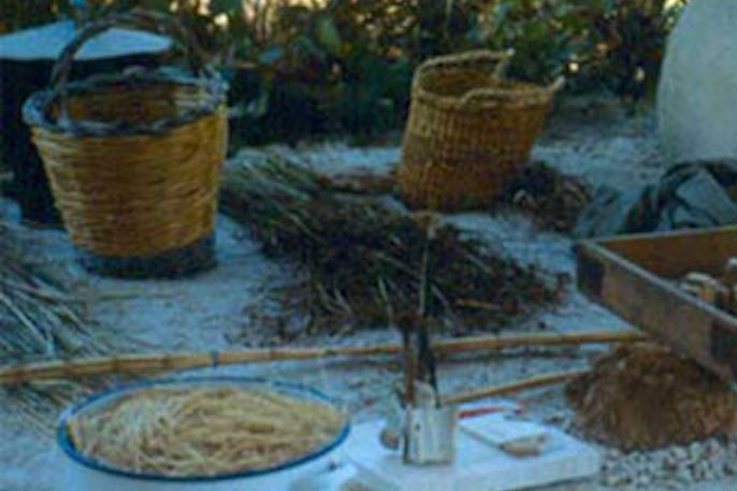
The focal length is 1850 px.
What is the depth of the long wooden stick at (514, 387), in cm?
430.5
